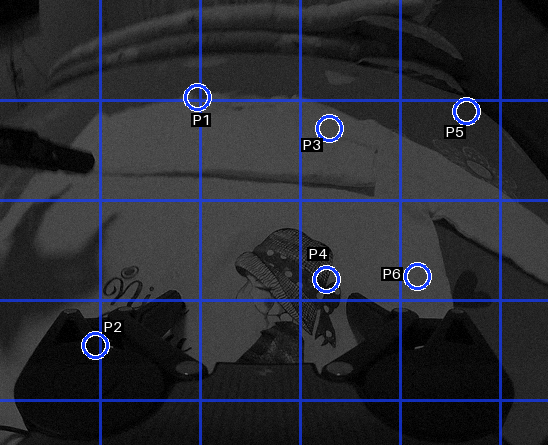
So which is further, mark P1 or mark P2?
mark P1

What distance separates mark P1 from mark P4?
about 0.388 m

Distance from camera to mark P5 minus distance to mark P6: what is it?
about 0.326 m

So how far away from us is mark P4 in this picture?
about 0.156 m

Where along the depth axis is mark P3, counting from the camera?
about 0.290 m

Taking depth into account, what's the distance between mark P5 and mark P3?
about 0.560 m

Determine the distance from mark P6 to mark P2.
about 0.182 m

